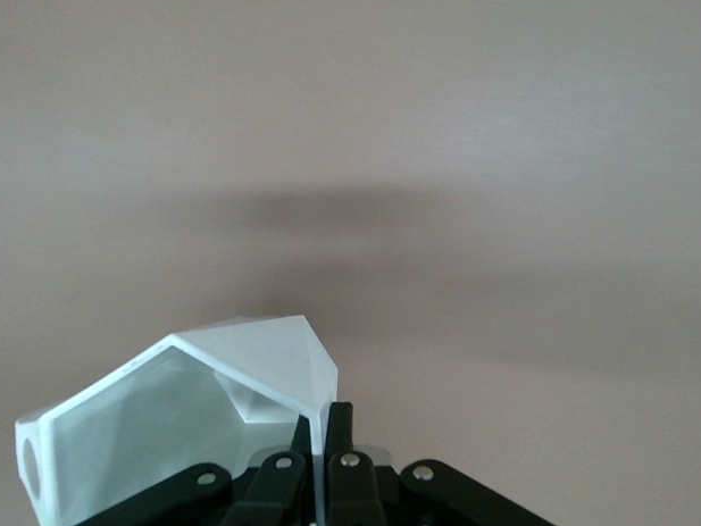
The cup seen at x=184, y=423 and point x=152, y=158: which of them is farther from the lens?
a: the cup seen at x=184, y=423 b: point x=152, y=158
b

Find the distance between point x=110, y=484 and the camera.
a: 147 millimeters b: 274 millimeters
a

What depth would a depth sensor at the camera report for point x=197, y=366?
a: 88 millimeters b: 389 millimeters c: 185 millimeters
c

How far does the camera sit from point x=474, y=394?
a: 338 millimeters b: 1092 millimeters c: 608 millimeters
a

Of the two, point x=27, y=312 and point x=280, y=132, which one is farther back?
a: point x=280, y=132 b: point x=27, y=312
b

